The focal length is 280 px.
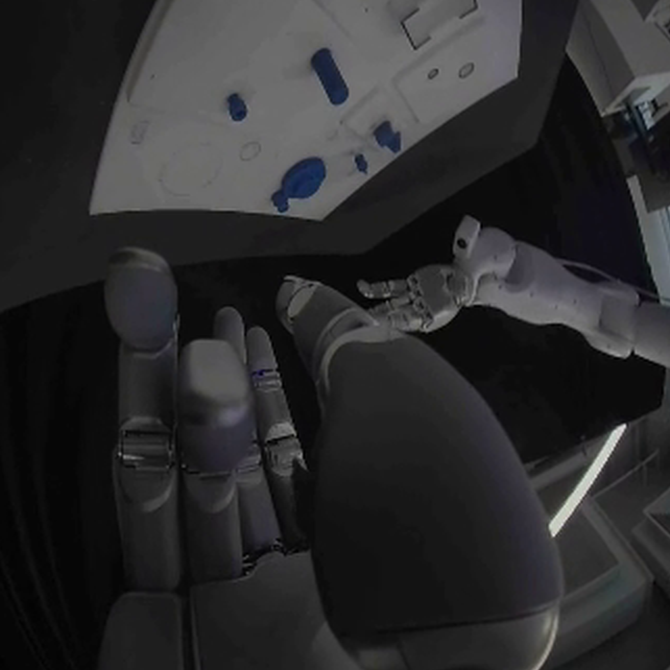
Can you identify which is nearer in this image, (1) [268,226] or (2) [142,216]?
(2) [142,216]

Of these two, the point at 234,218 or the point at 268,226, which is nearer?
the point at 234,218

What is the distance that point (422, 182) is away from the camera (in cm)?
57.0

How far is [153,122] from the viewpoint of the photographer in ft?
0.53

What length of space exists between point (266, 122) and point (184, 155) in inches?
2.95

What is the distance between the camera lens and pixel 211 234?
36.4 centimetres

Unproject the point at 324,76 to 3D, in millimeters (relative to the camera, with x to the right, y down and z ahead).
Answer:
(-7, -157, 183)

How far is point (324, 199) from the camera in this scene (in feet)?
1.47

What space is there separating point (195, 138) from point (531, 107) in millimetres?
554

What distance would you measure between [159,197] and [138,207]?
0.02 meters

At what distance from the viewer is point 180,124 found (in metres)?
0.18

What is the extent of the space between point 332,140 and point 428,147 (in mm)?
213

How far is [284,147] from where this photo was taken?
0.914ft

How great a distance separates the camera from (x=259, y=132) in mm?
238

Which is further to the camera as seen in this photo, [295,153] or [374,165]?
[374,165]

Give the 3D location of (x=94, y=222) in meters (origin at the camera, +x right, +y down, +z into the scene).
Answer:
(-0.223, -0.094, 0.204)

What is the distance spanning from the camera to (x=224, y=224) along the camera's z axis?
358 mm
